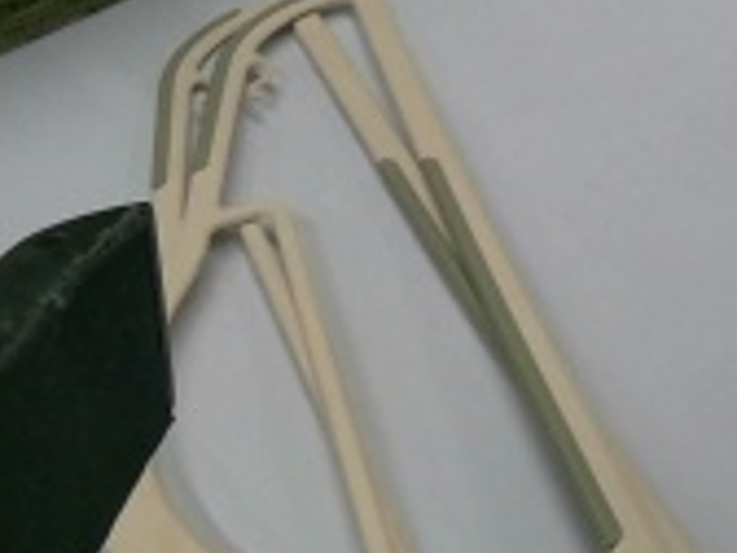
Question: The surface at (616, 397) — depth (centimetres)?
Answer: 25.6 centimetres.

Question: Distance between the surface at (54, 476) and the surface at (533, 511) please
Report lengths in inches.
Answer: 6.9 inches.

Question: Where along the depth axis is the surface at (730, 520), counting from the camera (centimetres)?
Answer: 22.6 centimetres.

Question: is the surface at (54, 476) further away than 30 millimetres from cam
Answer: Yes.

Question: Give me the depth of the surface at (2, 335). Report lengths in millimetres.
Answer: 75 millimetres.

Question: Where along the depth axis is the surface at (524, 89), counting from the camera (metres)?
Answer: 0.357 metres.

